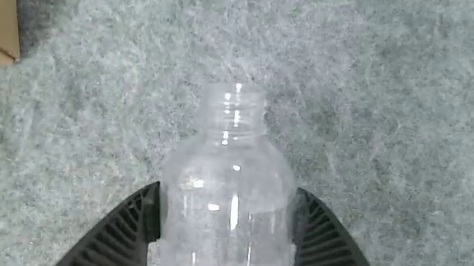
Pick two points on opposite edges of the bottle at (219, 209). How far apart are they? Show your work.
Physical size ≈ 4.5 cm
Edges: (162, 208), (290, 211)
Apparent size = sqrt((290 - 162)^2 + (211 - 208)^2) = 128 px
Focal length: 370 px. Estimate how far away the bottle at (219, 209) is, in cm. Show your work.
Distance = focal length * physical size / apparent size = 370 * 4.5 / 128 = 13.0 cm
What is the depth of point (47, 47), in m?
0.183
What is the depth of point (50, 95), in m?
0.181
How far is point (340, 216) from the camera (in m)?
0.173
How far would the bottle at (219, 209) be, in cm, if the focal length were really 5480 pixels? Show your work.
Distance = focal length * physical size / apparent size = 5480 * 4.5 / 128 = 192.7 cm
